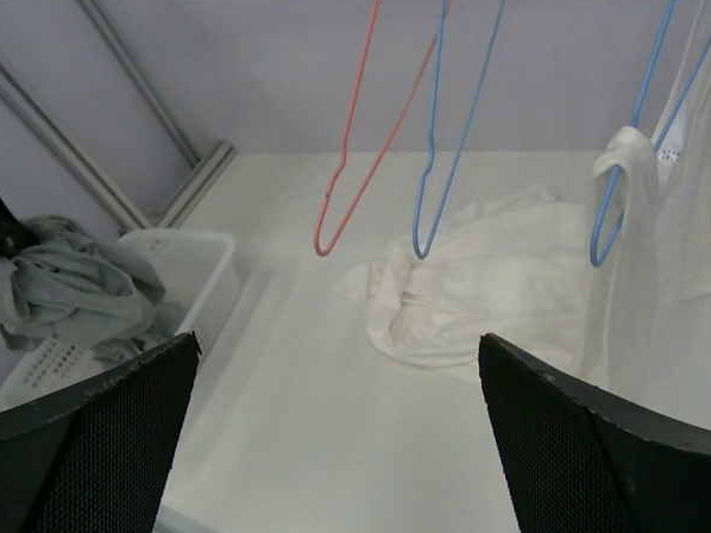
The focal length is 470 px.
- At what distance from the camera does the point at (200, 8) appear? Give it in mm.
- 817 millimeters
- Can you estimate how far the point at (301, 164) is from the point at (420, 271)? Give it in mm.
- 431 millimeters
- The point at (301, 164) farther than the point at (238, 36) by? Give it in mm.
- 154 millimeters
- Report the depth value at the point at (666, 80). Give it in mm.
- 644 millimeters
